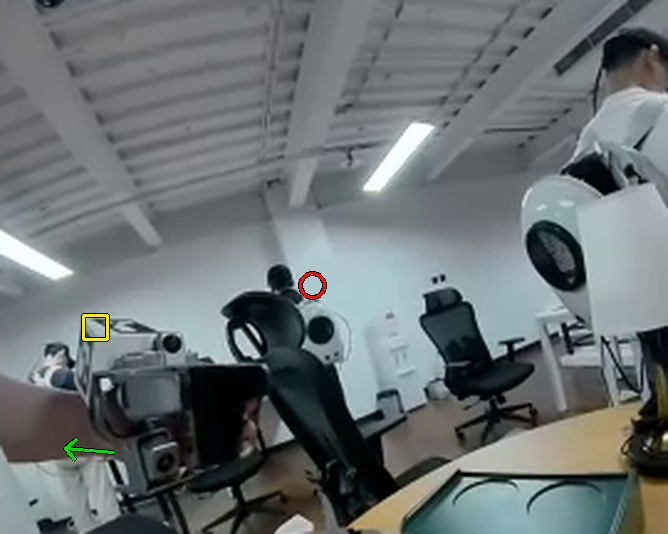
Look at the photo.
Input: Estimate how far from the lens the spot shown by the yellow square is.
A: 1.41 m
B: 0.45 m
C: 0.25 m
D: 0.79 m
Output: C: 0.25 m
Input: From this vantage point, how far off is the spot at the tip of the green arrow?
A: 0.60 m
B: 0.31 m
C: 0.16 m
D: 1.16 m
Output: B: 0.31 m
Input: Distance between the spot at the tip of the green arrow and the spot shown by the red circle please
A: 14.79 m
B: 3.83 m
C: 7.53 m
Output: B: 3.83 m
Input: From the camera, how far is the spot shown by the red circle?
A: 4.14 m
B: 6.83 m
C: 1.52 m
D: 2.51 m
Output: A: 4.14 m
